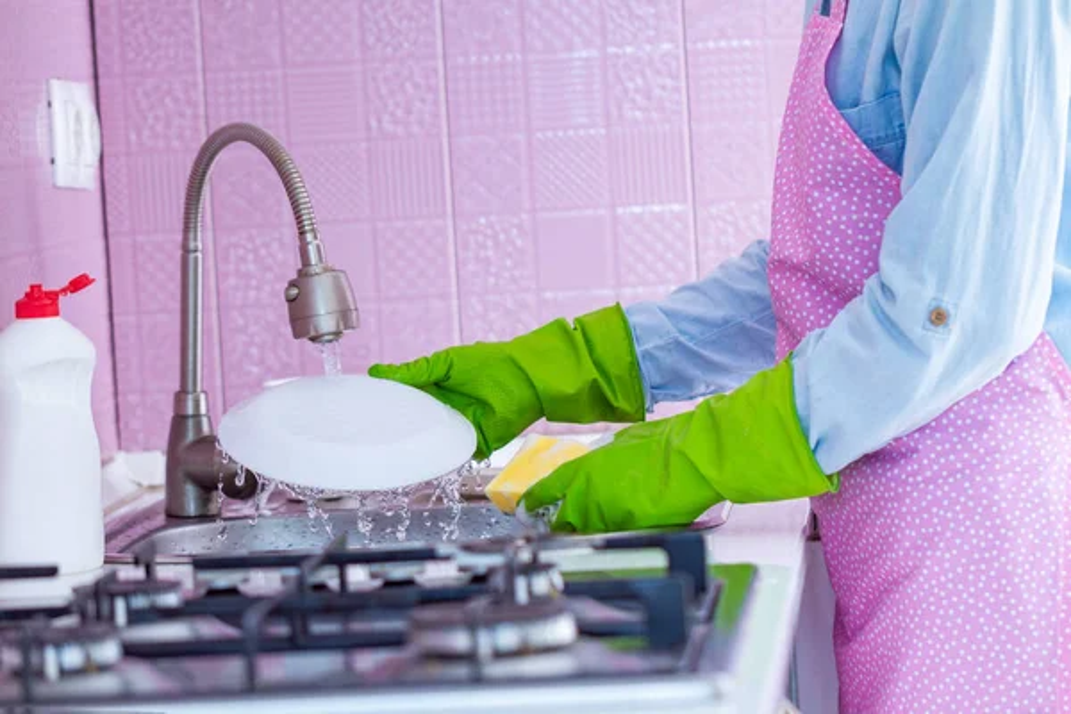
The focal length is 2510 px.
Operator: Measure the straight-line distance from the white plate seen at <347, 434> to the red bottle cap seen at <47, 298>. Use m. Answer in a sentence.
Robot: The straight-line distance between the white plate seen at <347, 434> and the red bottle cap seen at <47, 298> is 0.24 m.
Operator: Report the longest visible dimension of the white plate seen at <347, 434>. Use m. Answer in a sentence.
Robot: The length of the white plate seen at <347, 434> is about 0.19 m.
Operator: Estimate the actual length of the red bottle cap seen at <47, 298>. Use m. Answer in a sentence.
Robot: At its longest, the red bottle cap seen at <47, 298> measures roughly 0.06 m.
